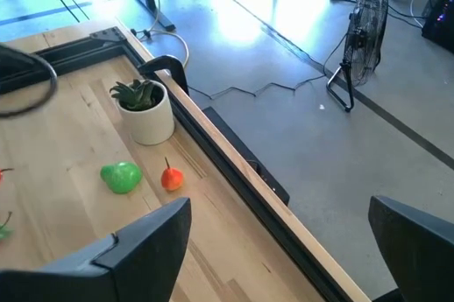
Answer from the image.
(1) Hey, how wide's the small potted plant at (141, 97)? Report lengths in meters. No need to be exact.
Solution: Looks like 0.07 meters.
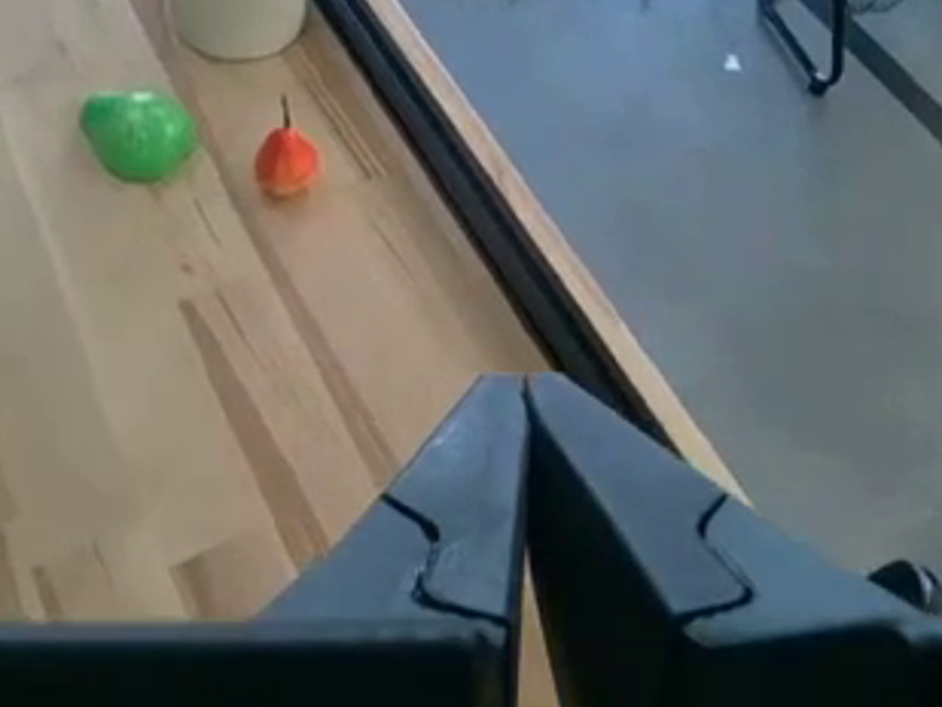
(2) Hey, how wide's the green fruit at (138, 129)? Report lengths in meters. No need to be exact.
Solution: Looks like 0.05 meters.
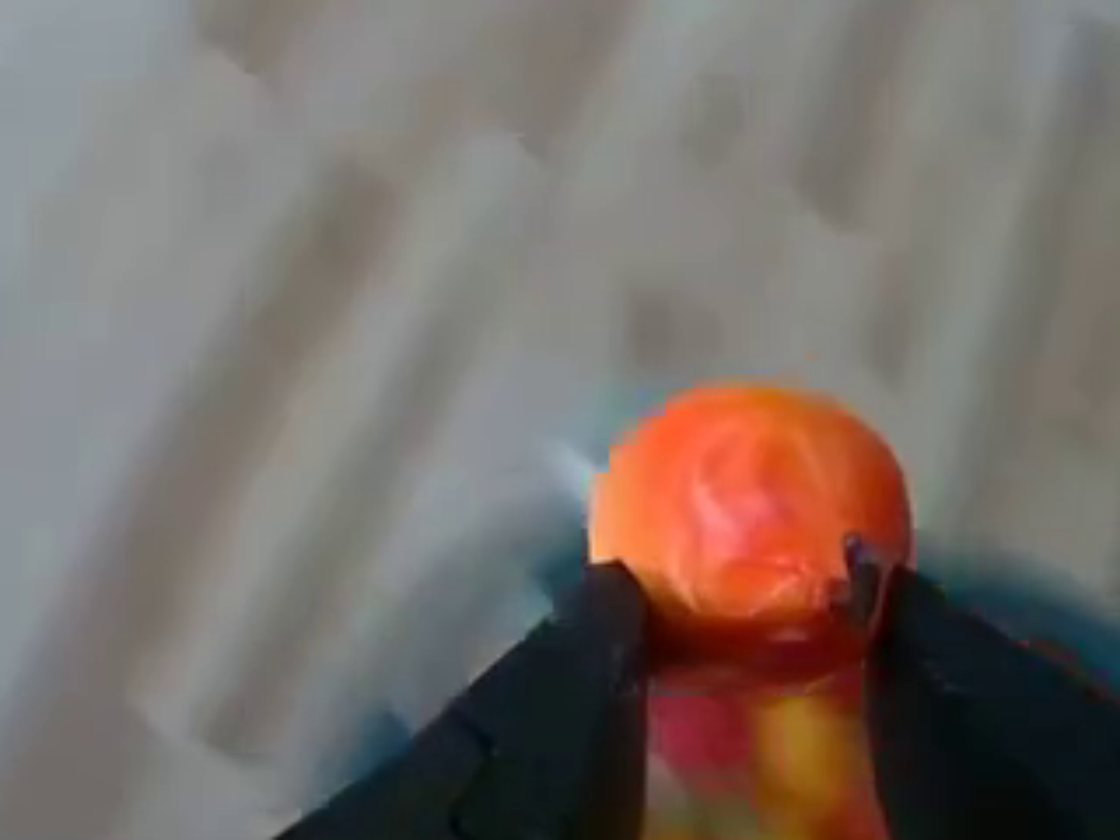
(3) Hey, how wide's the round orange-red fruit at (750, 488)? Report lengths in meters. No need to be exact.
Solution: Looks like 0.03 meters.
